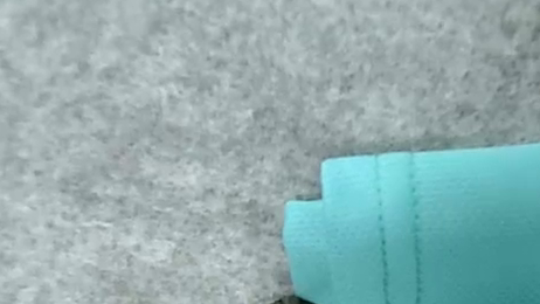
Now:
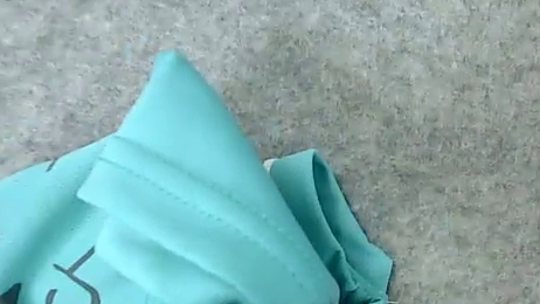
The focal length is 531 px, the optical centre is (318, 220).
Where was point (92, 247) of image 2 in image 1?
out of view
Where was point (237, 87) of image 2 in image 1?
out of view
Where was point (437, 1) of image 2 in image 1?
out of view
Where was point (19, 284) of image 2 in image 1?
out of view
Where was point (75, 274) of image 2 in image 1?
out of view
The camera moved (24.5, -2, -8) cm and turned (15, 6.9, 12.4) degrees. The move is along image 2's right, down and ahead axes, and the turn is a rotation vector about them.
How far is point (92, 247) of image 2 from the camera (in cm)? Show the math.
In image 1: out of view, so can't triangulate
Depth ~ 18.4 cm
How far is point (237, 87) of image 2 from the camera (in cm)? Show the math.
In image 1: out of view, so can't triangulate
Depth ~ 20.3 cm
